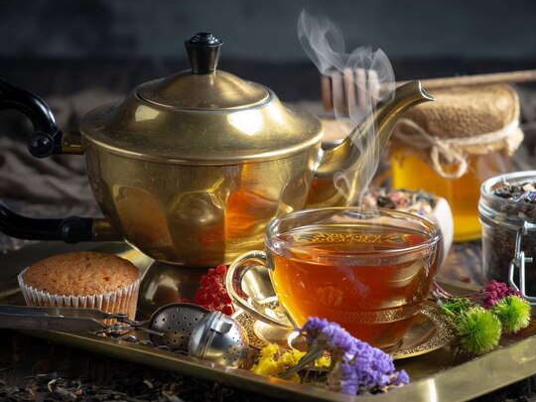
### What's the camera depth reading for the glass teacup in cm? Digits only.
75.4

### What's the camera depth reading for the spot at x=366, y=213 in cm? Digits only.
81.4

### What's the camera depth reading for the paper muffin liner in cm? Digits only.
81.7

### What's the camera depth reading for the glass saucer in cm? Digits only.
78.5

### What's the camera depth reading for the spot at x=153, y=96 in cm? Digits only.
83.8

### What's the camera depth reading for the spot at x=272, y=148 in cm? Digits only.
82.3

### How far from the camera would you say the spot at x=298, y=141 is in cm? Digits only.
83.7

